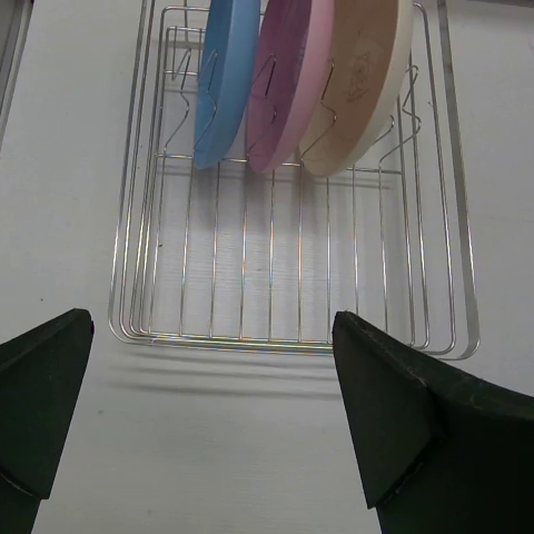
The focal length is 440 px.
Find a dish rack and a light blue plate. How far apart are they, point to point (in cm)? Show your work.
Dish rack: at (235, 260), depth ≈ 47.6 cm
Light blue plate: at (235, 19), depth ≈ 31.5 cm
Offset in the image plane ≈ 17.2 cm
Depth offset = 47.6 - 31.5 = 16.1 cm
Straight-line distance = sqrt(offset in the image plane^2 + depth offset^2) = sqrt(17.2^2 + 16.1^2) = 23.6 cm
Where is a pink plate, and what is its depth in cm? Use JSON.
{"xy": [282, 52], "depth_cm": 43.2}
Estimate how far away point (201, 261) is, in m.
0.47
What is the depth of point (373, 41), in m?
0.39
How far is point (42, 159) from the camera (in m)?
0.49
